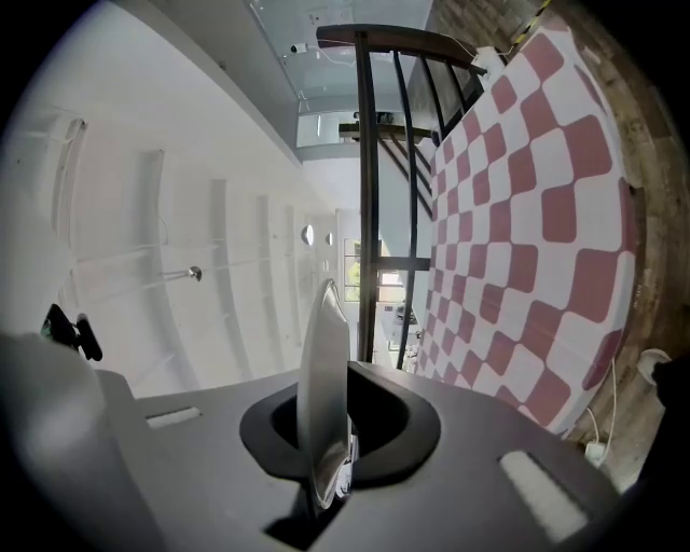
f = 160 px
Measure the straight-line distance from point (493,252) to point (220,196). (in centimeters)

roughly 370.4 centimeters

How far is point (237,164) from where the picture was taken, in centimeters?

roughly 200.2 centimeters

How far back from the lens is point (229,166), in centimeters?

roughly 198.8 centimeters

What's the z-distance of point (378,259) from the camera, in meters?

roughly 0.709 meters

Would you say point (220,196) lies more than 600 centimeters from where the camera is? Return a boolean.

false

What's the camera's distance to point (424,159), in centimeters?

roughly 180.4 centimeters

